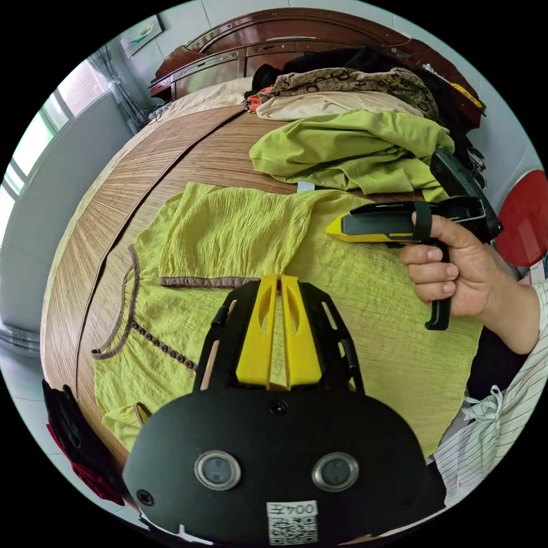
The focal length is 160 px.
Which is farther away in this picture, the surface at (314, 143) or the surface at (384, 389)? surface at (314, 143)
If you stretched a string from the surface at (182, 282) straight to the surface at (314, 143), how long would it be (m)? 0.368
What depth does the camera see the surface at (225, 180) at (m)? 0.372
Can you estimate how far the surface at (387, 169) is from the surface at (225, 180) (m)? 0.407
